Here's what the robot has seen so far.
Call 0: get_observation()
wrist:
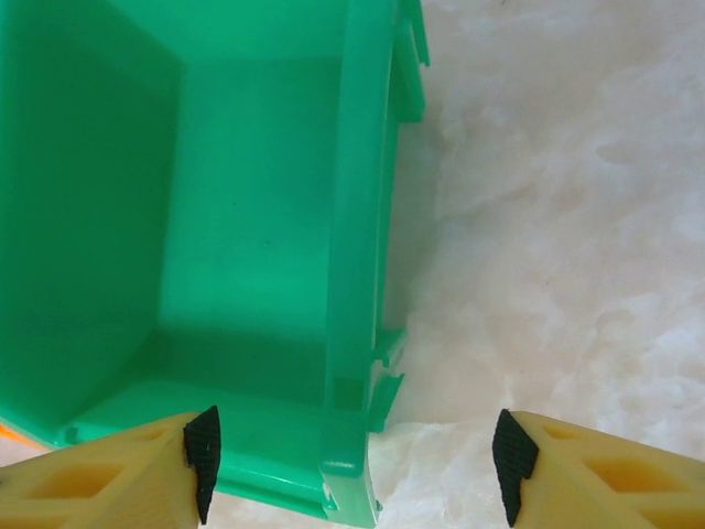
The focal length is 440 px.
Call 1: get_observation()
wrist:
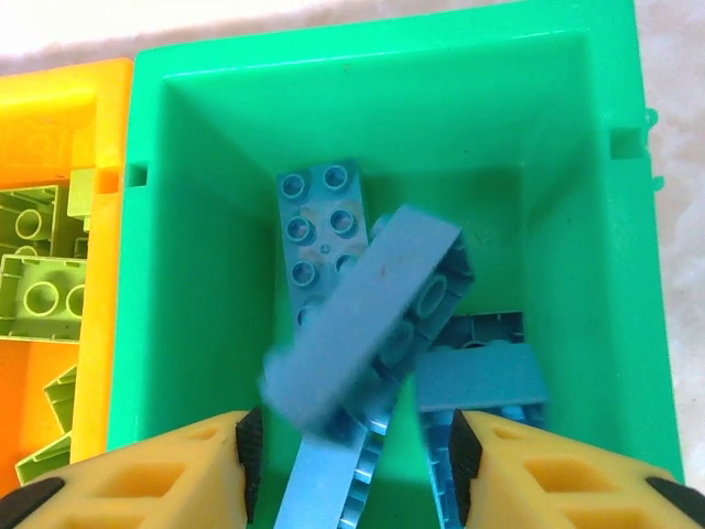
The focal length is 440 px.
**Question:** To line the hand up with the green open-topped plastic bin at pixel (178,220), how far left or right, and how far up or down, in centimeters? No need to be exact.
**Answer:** left 5 / up 3

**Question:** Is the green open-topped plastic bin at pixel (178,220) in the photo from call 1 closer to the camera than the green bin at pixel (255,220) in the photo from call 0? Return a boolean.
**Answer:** true

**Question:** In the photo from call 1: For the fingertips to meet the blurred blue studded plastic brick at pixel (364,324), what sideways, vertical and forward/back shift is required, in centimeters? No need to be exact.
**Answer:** right 0 / up 1 / forward 3

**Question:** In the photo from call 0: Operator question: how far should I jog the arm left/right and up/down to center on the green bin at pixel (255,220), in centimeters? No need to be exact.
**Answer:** left 4 / up 1

